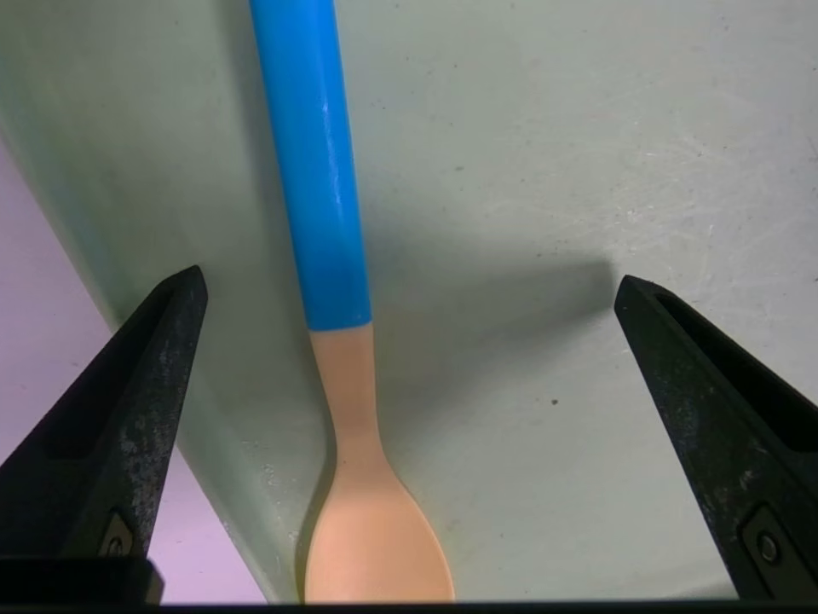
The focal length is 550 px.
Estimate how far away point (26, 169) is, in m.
0.118
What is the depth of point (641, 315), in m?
0.110
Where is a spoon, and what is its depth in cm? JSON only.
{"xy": [374, 548], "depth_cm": 14.6}
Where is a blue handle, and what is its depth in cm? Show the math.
Pixel: (310, 203)
Edges: (279, 167), (352, 155)
Span in pixels = √((352 - 279)² + (167 - 155)²) = 74 px
Physical span ≈ 1.4 cm
Depth = focal length × physical span / span in pixels = 550 × 1.4 / 74 = 10.4 cm
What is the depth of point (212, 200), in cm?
11.9
